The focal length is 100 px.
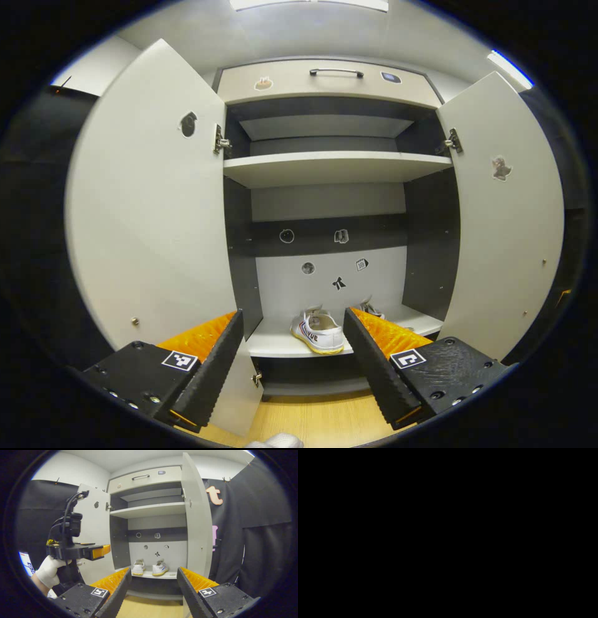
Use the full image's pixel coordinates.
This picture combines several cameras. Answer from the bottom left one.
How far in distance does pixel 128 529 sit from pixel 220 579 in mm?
1251

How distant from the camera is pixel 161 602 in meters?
0.527

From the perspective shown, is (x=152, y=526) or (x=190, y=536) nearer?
(x=190, y=536)

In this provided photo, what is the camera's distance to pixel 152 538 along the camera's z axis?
0.759 meters

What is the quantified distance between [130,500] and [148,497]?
0.552 ft

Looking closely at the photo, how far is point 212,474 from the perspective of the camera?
31.95 inches

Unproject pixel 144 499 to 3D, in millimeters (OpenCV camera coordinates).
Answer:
(-46, -350, 773)

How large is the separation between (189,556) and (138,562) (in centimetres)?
34.6

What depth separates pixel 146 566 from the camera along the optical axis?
74.6 centimetres

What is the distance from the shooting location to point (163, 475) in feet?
1.504

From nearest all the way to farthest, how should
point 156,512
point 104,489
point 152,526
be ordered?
point 156,512 → point 152,526 → point 104,489

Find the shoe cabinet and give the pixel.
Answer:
[152, 513]

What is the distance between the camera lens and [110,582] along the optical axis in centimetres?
9.6

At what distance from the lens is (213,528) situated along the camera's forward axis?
82.8 centimetres

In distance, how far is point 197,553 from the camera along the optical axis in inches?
9.29

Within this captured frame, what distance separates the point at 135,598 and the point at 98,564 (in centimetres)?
46.8

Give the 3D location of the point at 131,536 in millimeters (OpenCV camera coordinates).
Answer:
(-155, 29, 817)

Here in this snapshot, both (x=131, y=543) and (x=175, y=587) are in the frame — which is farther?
(x=131, y=543)
